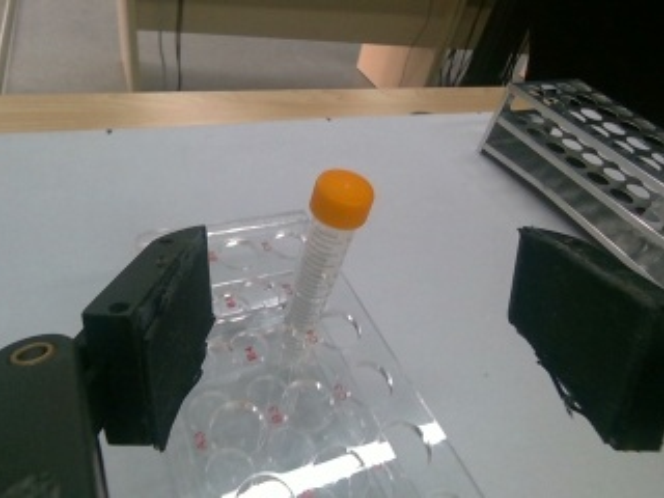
(1) Depth-wise, the spot at (x=445, y=36) or the spot at (x=272, y=84): which comes first?
Solution: the spot at (x=445, y=36)
(2) Now determine: the spot at (x=177, y=23) or the spot at (x=254, y=434), which is farther from the camera?
Solution: the spot at (x=177, y=23)
(3) At what distance from the camera does the spot at (x=584, y=295) appear?
Solution: 3.2 inches
(4) What's the distance to the spot at (x=472, y=467) from the camera position?
Solution: 8.6 inches
(5) How far is the spot at (x=486, y=200) from me, looking through this camera?
Solution: 15.6 inches
(6) Distance, the spot at (x=584, y=295) to the spot at (x=472, y=467)?
Solution: 6.7 inches
(7) how far is it the spot at (x=486, y=200) to the spot at (x=445, y=36)
Solution: 59.6 inches
